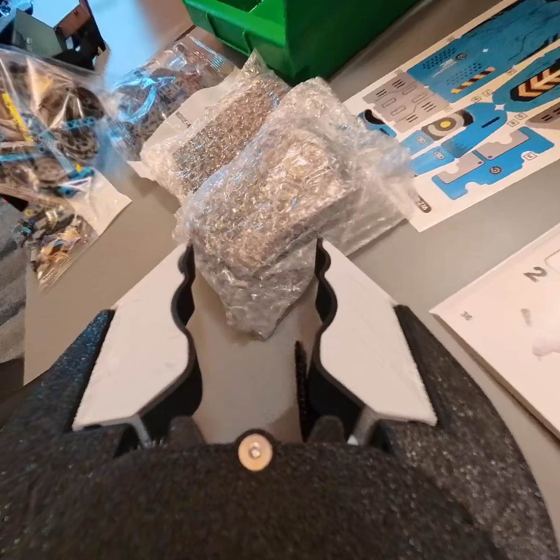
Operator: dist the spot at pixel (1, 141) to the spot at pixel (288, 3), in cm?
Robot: 29.6 cm
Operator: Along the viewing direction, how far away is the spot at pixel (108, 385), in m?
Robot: 0.065 m
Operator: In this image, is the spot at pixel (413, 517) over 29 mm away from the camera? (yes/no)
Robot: yes
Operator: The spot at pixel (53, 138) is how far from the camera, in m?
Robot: 0.274 m
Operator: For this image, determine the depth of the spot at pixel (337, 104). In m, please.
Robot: 0.177 m
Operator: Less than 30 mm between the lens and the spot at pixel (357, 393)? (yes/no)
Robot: no
